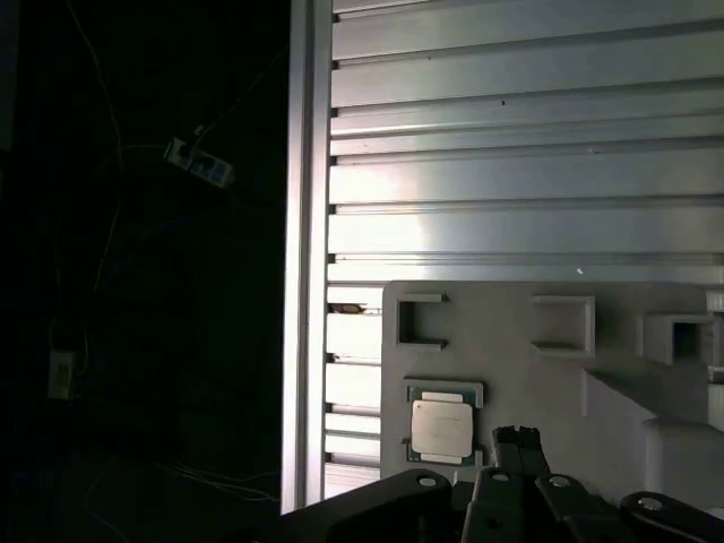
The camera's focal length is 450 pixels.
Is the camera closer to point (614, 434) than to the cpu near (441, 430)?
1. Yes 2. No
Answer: 1. Yes
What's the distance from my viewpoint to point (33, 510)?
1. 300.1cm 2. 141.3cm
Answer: 2. 141.3cm
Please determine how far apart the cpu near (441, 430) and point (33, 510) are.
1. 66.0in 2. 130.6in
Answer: 1. 66.0in
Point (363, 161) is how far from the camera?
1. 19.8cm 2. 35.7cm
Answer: 2. 35.7cm
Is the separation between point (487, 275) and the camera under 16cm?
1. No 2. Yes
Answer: 1. No
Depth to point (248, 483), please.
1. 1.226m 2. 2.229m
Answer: 1. 1.226m
